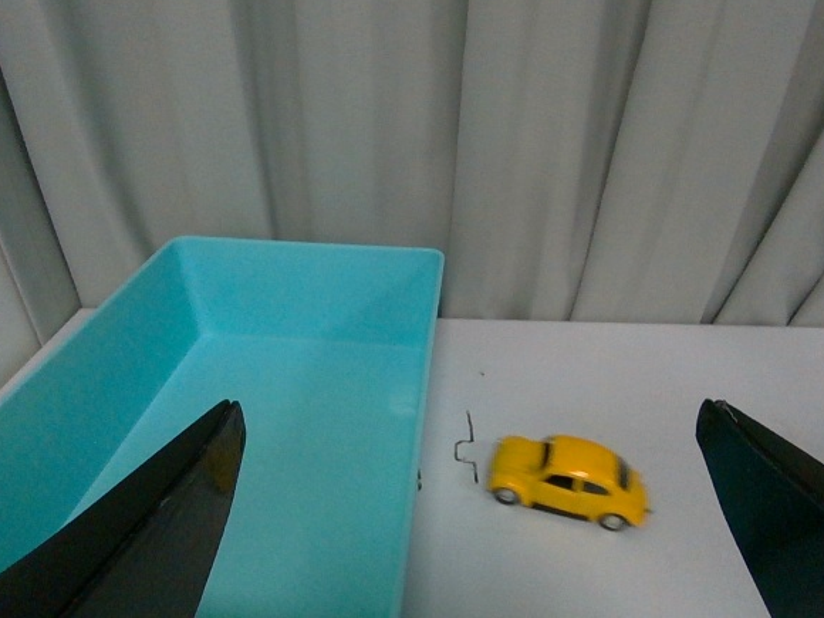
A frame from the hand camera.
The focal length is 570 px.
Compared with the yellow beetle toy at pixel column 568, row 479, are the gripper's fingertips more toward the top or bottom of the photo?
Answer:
The gripper's fingertips are closer to the top edge than the yellow beetle toy at pixel column 568, row 479.
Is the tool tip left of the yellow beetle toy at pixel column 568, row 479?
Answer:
Yes.
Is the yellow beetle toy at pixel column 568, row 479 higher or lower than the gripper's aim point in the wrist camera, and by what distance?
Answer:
Approximately 22.6 cm down.
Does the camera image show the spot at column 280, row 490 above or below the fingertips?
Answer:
The spot at column 280, row 490 appears below the fingertips in the camera image.
